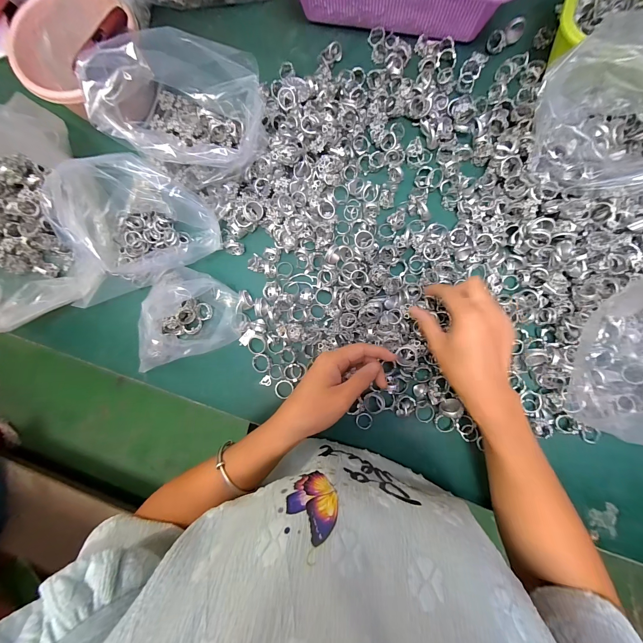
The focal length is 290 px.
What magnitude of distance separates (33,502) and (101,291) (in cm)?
94.8

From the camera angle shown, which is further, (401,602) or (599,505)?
(599,505)

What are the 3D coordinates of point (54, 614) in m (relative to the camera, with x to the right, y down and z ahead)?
(-0.146, 0.161, 0.158)

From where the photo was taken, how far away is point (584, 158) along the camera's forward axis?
1.054ft

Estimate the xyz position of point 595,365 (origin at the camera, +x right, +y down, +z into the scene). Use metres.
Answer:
(0.318, 0.051, 0.334)

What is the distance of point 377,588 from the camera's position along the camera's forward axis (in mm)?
165

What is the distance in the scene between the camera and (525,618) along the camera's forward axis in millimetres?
167

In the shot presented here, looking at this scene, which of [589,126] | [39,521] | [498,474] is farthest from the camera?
[39,521]

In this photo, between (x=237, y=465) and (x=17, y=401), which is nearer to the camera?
(x=237, y=465)

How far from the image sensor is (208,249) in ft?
1.201

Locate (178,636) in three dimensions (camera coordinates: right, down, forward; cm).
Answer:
(-7.1, 15.6, 14.3)

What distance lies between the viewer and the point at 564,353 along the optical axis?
33.7 centimetres

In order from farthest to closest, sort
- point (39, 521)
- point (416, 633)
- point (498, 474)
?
point (39, 521)
point (498, 474)
point (416, 633)

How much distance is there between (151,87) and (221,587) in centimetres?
47.0

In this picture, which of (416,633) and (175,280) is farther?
(175,280)

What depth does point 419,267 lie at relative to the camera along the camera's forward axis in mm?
375

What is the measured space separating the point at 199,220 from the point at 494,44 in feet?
1.520

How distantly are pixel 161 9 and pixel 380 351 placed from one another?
1.909 feet

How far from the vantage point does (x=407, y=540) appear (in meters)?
0.188

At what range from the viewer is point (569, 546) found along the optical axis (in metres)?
0.252

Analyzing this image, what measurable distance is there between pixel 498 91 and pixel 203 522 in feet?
1.925

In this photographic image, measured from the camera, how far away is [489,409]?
0.258 metres

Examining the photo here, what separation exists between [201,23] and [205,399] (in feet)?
1.769
